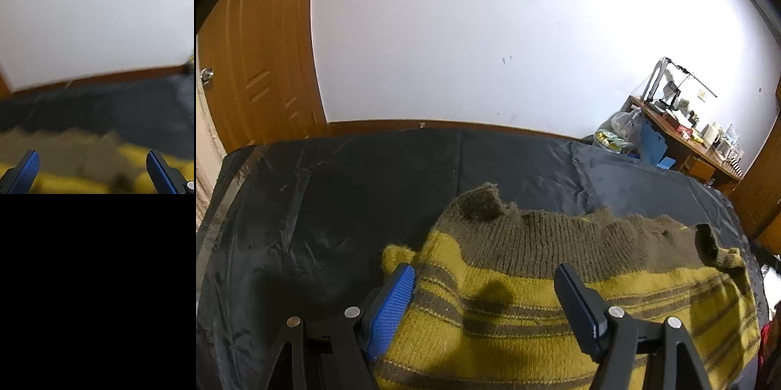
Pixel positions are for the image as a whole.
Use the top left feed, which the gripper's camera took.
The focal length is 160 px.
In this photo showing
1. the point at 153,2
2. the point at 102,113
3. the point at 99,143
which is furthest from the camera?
the point at 153,2

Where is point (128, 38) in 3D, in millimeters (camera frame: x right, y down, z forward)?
(284, -530, 1413)

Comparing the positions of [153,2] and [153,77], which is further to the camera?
[153,77]

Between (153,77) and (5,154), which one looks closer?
(5,154)

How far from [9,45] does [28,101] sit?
58.77 inches

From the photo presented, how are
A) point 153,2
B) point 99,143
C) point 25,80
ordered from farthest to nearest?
point 25,80
point 153,2
point 99,143

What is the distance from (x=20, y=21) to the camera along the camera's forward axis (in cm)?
140.2

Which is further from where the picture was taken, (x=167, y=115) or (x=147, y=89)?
(x=147, y=89)

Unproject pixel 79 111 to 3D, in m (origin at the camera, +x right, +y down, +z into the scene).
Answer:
(-0.040, 0.032, 0.370)

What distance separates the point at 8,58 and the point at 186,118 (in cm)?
192.6

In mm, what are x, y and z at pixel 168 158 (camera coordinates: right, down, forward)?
(113, 94, 229)

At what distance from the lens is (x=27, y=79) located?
74.16 inches

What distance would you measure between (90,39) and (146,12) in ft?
1.857

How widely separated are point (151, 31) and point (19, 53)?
1.369m

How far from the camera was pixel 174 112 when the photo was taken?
29.7 cm

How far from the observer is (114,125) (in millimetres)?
314

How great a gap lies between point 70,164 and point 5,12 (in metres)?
1.703

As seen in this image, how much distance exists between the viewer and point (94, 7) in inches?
50.13

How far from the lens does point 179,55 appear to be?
4.710ft

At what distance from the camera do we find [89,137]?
0.302 m

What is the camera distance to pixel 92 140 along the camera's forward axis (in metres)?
0.293

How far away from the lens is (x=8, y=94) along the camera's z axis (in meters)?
1.921

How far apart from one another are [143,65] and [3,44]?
1.516 meters
